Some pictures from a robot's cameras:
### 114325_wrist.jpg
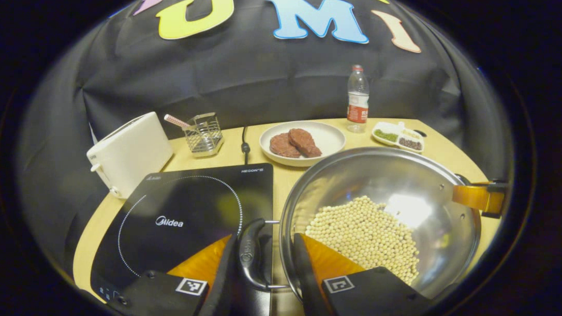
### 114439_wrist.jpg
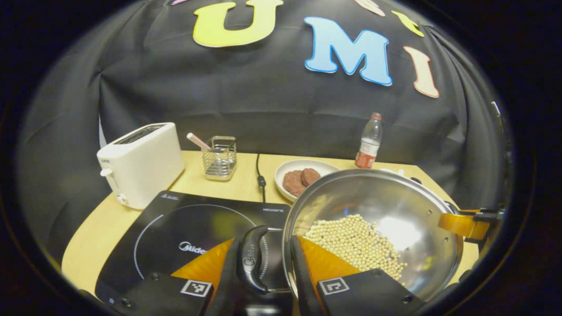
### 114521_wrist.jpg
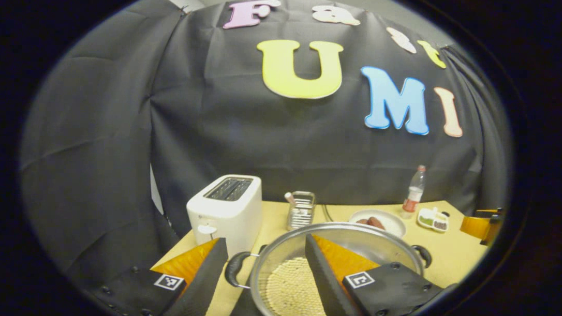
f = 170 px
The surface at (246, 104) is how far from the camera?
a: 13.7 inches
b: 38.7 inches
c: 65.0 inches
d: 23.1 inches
d
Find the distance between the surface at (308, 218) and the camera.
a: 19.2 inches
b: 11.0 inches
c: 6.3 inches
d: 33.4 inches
a
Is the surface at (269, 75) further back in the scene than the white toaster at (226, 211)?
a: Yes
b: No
a
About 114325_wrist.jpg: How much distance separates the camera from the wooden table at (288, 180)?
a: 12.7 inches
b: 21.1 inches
a
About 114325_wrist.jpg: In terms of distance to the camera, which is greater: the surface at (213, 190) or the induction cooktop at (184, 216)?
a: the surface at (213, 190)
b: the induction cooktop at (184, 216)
a
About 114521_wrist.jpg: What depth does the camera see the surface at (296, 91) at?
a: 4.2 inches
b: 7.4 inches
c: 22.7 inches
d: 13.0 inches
c
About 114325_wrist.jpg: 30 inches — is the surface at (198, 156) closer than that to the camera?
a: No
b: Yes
b
